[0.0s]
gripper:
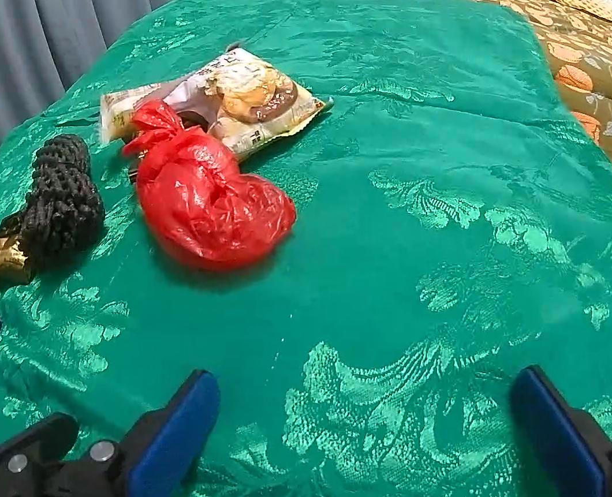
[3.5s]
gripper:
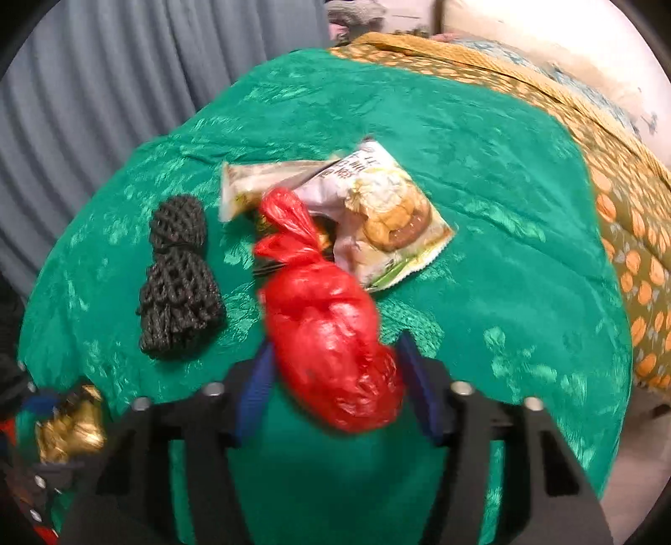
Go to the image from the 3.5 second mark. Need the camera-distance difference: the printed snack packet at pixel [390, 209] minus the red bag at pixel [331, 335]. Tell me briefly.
By about 3.5 centimetres.
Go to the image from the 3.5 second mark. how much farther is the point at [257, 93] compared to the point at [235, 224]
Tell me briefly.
My estimate is 19.4 centimetres.
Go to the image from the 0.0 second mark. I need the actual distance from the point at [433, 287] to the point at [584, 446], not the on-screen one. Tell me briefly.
7.8 centimetres
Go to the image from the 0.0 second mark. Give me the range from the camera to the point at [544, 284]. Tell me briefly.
Somewhere near 11.3 centimetres.
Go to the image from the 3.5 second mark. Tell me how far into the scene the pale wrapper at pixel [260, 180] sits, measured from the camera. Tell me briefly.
About 14.5 centimetres from the camera.
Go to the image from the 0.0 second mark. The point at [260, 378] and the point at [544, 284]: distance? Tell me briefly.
Approximately 11.0 centimetres.
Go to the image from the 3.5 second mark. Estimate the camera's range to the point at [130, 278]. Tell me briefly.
It's about 16.3 centimetres away.
